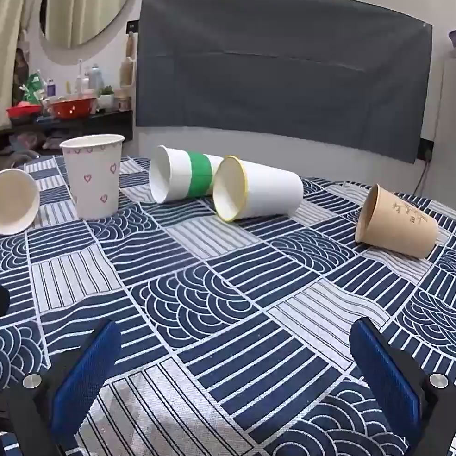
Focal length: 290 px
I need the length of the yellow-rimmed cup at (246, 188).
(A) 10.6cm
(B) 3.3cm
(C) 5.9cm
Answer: A
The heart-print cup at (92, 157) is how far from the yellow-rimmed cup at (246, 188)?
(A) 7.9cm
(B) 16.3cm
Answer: B
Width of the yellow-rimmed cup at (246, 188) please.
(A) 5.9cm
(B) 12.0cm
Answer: A
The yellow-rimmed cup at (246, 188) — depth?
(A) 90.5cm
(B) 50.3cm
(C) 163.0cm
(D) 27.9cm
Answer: D
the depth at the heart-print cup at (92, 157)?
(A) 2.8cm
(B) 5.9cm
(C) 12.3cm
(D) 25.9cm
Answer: D
